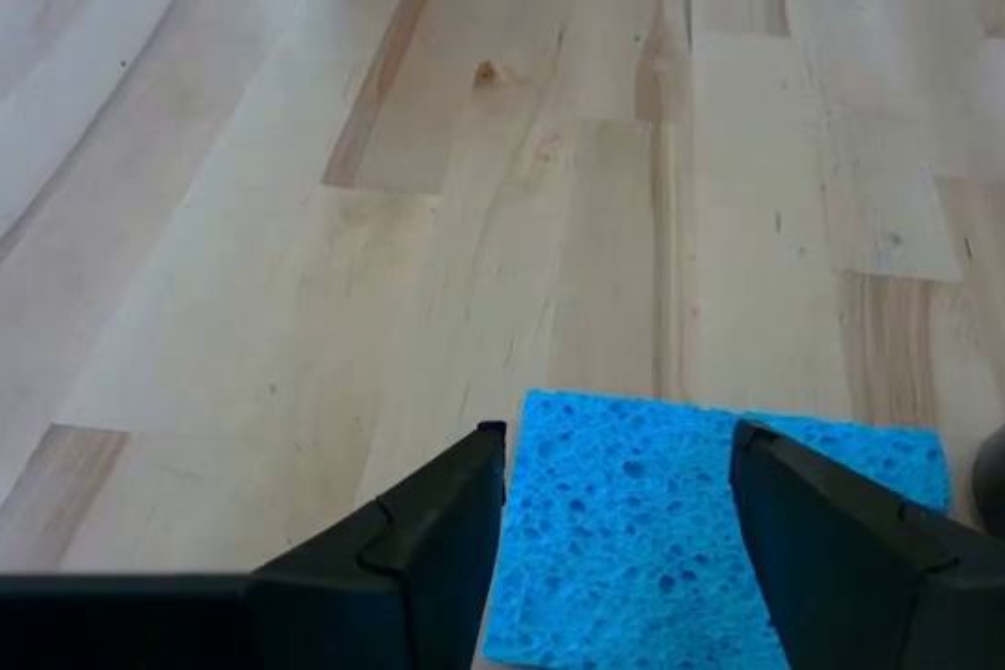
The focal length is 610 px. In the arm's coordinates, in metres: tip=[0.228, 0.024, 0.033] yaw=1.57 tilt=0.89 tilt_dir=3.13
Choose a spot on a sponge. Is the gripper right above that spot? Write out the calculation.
Sponge: at (656, 542)
Where the gripper would land: (608, 503)
Error right in the picture ≈ 0.011 m
Error up in the picture ≈ -0.009 m
Picture right, in the arm's axes = (cos(yaw), sin(yaw)) = (cos(1.57), sin(1.57)) = (0.001, 1.000)
Picture up, in the arm's axes = (-sin(yaw), cos(yaw)) = (-1.000, 0.001)
Move = error right × picture right + error up × picture up = 0.011 × (0.001, 1.000) + (-0.009) × (-1.000, 0.001) = (0.009, 0.011) m
New position = tip + move = (0.228, 0.024) + (0.009, 0.011) = (0.237, 0.035) m
Length of the move = √(0.009² + 0.011²) = 0.014 m
Lined up (within 0.02 m)? 0.014 < 0.02, so yes
